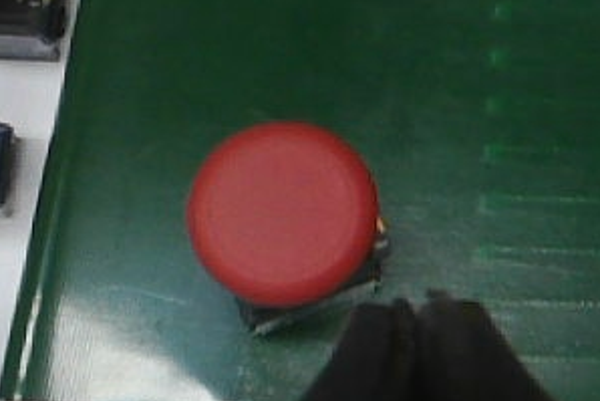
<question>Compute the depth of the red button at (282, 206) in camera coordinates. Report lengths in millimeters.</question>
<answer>Looks like 218 mm.</answer>
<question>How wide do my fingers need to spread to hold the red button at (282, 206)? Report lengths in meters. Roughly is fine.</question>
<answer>Just about 0.04 m.</answer>
